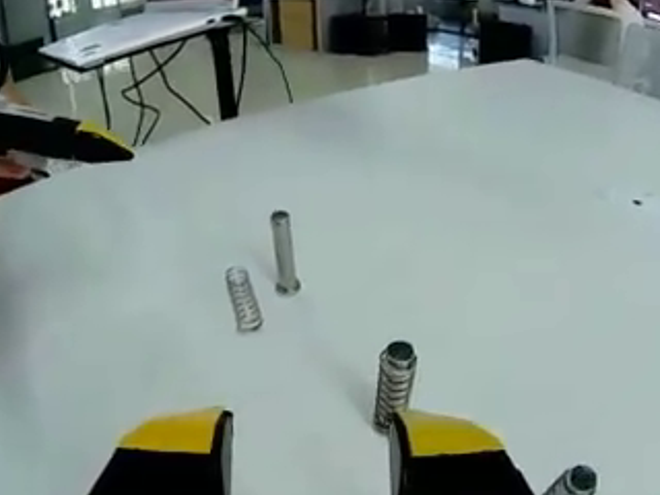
Is the distance from the camera to point (355, 454) greater than the distance to point (289, 40)? (yes/no)
Answer: no
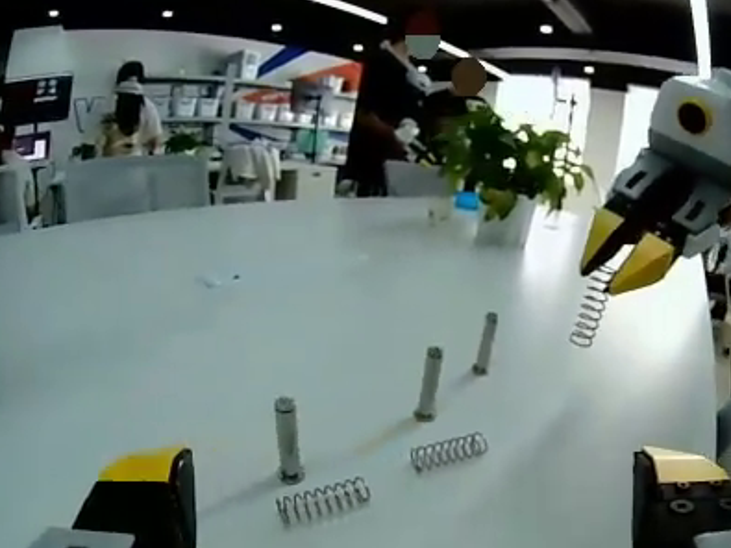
Is the distance from the camera to point (539, 341) greater than the distance to point (643, 102)? (yes/no)
Answer: no
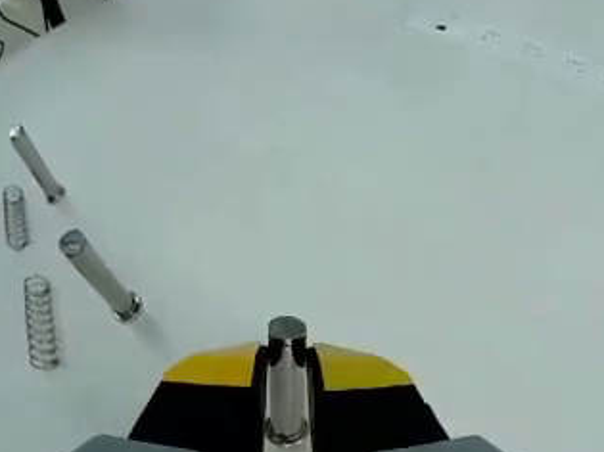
Is the distance from the camera to point (29, 443) greater than the distance to point (25, 351)? (yes/no)
Answer: no
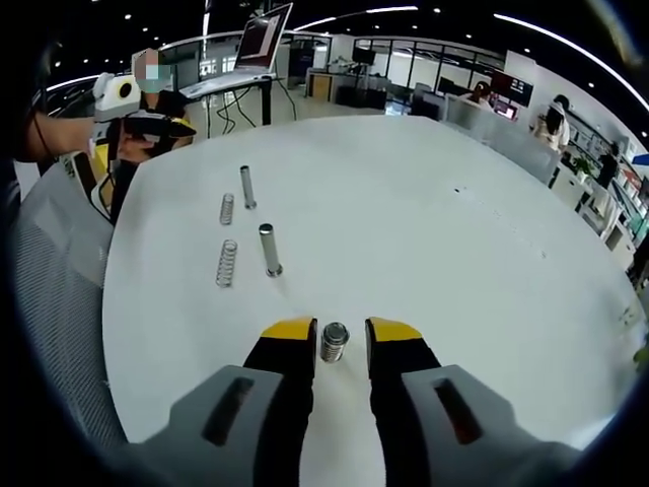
Is the distance from the camera to point (314, 232) greater than the distance to point (242, 285)? (yes/no)
Answer: yes
